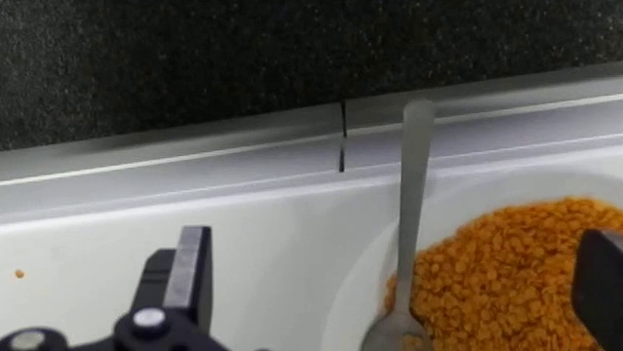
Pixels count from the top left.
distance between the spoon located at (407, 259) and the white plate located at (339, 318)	42 mm
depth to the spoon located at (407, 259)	303 mm
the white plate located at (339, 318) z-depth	317 mm
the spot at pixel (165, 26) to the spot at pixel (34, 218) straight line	888 mm
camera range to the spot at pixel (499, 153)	321 mm
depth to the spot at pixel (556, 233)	299 mm
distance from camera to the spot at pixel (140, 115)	1192 mm
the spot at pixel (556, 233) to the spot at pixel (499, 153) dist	44 mm
